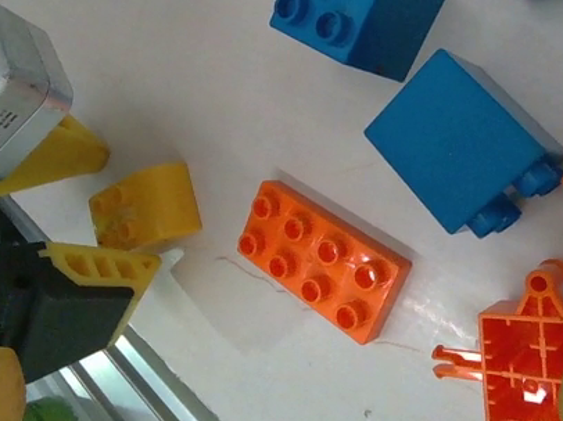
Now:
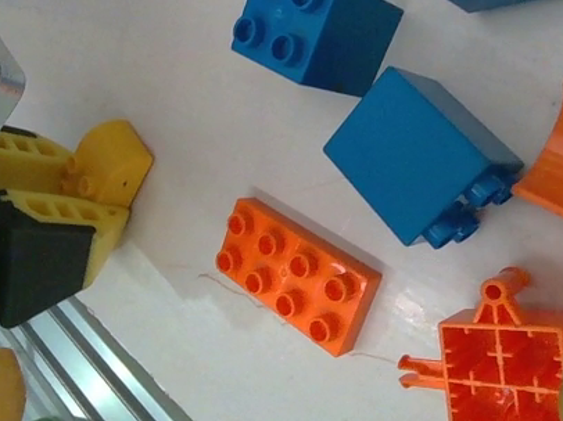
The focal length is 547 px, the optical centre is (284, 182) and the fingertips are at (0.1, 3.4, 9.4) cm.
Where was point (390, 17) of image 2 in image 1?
out of view
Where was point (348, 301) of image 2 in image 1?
[378, 288]
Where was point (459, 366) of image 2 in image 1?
[498, 358]
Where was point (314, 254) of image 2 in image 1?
[343, 239]
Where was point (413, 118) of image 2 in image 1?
[465, 103]
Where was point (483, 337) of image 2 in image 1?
[525, 329]
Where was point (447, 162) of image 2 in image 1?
[497, 150]
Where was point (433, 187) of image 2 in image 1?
[481, 175]
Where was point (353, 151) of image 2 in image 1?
[396, 135]
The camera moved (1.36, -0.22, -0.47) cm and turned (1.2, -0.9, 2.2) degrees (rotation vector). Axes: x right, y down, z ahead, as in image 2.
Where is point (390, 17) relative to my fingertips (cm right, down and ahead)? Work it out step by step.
Same point in image 1: out of view, so can't triangulate
Estimated depth ~ 17.3 cm
Right of the camera = (x - centre x) * depth / focal length = (390 - 284) * 17.3 / 547 = 3.4 cm
Down from the camera = (y - centre y) * depth / focal length = (17 - 182) * 17.3 / 547 = -5.2 cm
From the fingertips = (right, down, depth) - fingertips = (3.4, -5.2, 17.3) - (0.1, 3.4, 9.4) = (3.3, -8.6, 7.9) cm
Would closing now pinch that exact spot? no
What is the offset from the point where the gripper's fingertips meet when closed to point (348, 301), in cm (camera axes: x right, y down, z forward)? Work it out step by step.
Same point in image 1: (378, 288)
Lens distortion: small
Without the rotation = (378, 288) rotated by (-1.2, 0.9, -2.2) degrees = (392, 296)
Parallax in x = 392 - 348 = 44 px
Pixels from centre = 392 - 284 = 108 px
Depth = (focal length * move right - pixels from centre * move ahead) / parallax = (547 * 1.36 - 108 * (-0.47)) / 44 = (743.92 - (-50.76)) / 44 = 794.68 / 44 = 18.1 cm
Right of the camera = (x - centre x) * depth / focal length = (348 - 284) * 18.1 / 547 = 2.1 cm
Down from the camera = (y - centre y) * depth / focal length = (301 - 182) * 18.1 / 547 = 3.9 cm
From the fingertips = (right, down, depth) - fingertips = (2.1, 3.9, 18.1) - (0.1, 3.4, 9.4) = (2.0, 0.5, 8.7) cm
Would closing now pinch that exact spot? no
